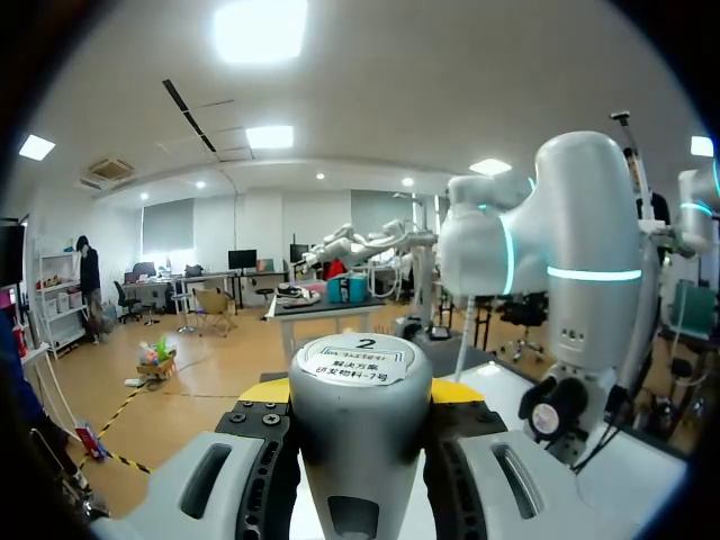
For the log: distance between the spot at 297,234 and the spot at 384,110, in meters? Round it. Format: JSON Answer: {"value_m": 3.13}
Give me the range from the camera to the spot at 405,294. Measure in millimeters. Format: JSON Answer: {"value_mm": 4509}
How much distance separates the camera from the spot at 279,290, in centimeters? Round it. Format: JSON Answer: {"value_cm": 157}
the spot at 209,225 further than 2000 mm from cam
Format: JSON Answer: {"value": true}
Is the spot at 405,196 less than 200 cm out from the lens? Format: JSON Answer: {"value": false}
